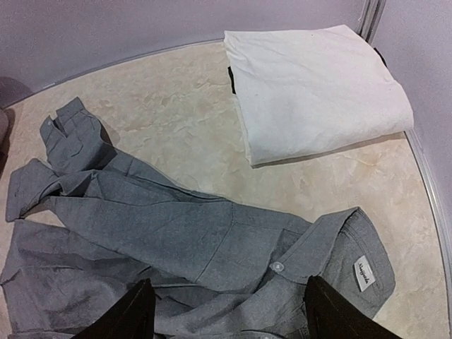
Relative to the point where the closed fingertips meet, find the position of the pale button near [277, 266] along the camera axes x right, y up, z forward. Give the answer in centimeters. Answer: (4.9, -4.5, 13.1)
